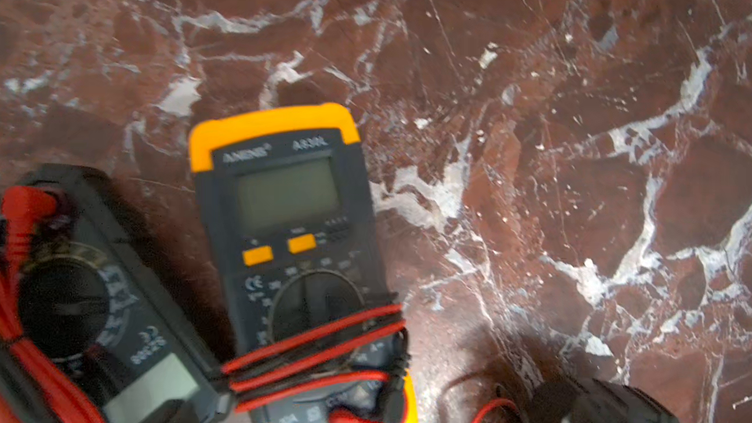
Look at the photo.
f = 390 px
which way does the yellow-cased multimeter at pixel (x=305, y=273) need to move to get to the big round dial at pixel (x=81, y=297)? left or right? left
If the gripper moves 5 inches straight forward, do its fingertips undershoot the position level with the yellow-cased multimeter at pixel (x=305, y=273)? Write 1 for yes and 0 for no. 0
